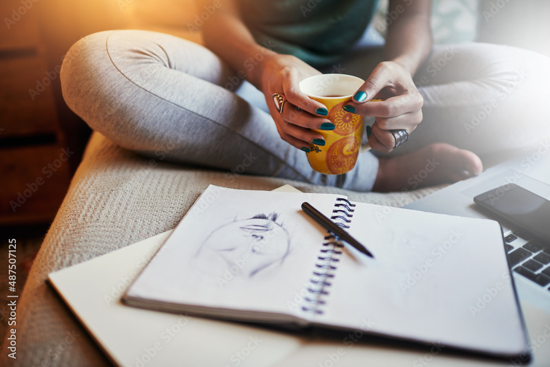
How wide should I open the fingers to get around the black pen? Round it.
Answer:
My estimate is 1 centimetre.
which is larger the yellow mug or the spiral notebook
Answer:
bigger is the spiral notebook
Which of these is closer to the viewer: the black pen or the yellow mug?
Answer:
The black pen, by the look of it.
